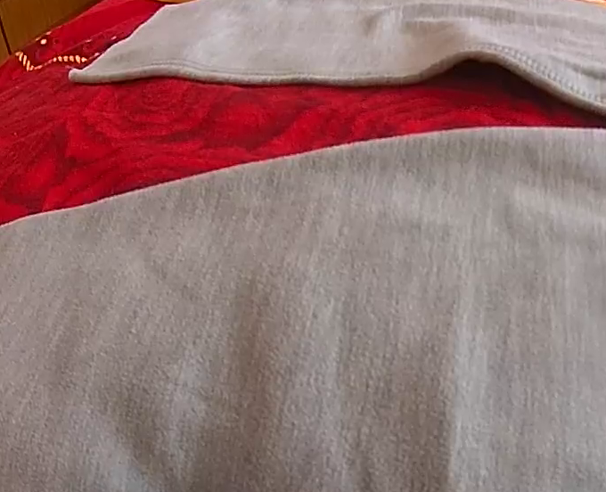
Is pixel (x=604, y=326) nearer the camera than pixel (x=30, y=296), or is it the reverse?
1) pixel (x=30, y=296) 2) pixel (x=604, y=326)
2

Compare pixel (x=161, y=129) with pixel (x=295, y=20): which one is closer to the camera?
1) pixel (x=161, y=129) 2) pixel (x=295, y=20)
1

What is the distance between the camera and pixel (x=473, y=19)?
1) 81.2 cm 2) 46.2 cm 3) 26.3 cm 4) 142.6 cm
3

I'd like the distance from the camera to pixel (x=390, y=110).
1) 19.2 cm 2) 36.4 cm
1

Is it more than 20 cm from the camera to pixel (x=587, y=398)?
1) Yes 2) No
2

how far is pixel (x=295, y=20) from pixel (x=390, y=110) in real life
1) 25.9 cm 2) 13.8 cm 3) 48.6 cm
2

